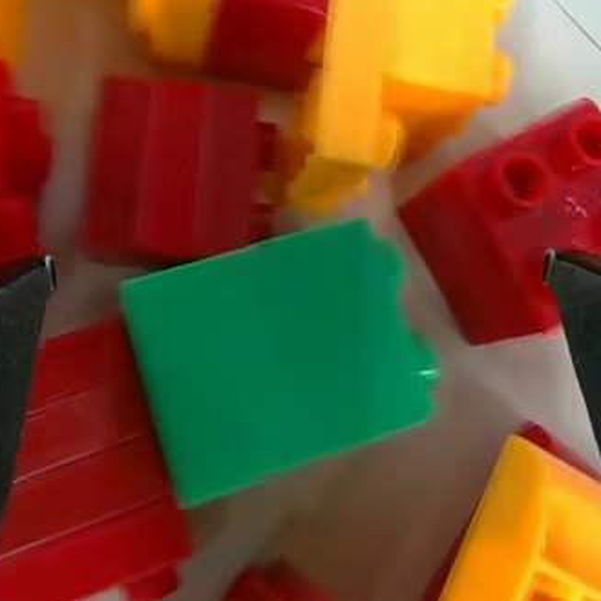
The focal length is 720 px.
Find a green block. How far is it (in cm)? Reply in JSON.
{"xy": [282, 358], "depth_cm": 9.9}
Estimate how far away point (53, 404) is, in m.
0.102
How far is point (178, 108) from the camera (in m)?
0.110
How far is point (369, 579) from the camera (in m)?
0.116
